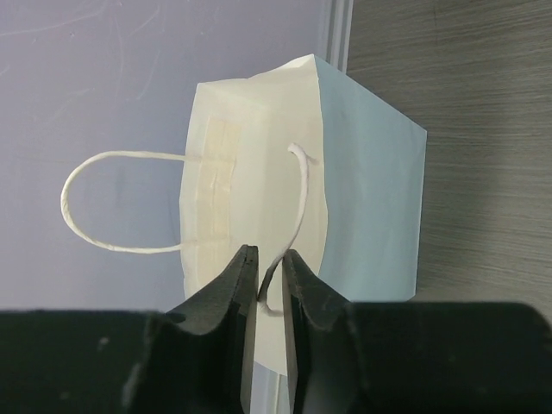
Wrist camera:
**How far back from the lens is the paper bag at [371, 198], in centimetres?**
The camera is 29.1cm from the paper bag at [371, 198].

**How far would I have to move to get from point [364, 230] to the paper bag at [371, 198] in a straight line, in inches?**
Looks like 1.1in.

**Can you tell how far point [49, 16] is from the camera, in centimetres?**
26.0cm.

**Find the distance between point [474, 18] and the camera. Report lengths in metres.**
Close to 0.390m.

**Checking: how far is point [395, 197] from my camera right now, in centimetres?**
Estimated at 34.1cm.

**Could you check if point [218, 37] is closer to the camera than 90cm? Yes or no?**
Yes.

